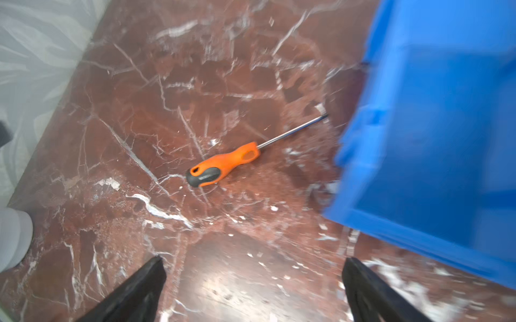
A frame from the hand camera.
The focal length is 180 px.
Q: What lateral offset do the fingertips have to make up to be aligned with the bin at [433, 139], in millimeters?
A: Right 205 millimeters
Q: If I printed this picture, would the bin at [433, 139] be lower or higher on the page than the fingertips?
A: Higher
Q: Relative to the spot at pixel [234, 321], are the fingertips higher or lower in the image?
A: Higher
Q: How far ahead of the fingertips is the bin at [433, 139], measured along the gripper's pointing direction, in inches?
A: 5.0 inches
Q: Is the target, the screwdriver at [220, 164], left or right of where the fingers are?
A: Left
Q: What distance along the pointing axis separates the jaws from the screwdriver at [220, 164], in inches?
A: 5.6 inches
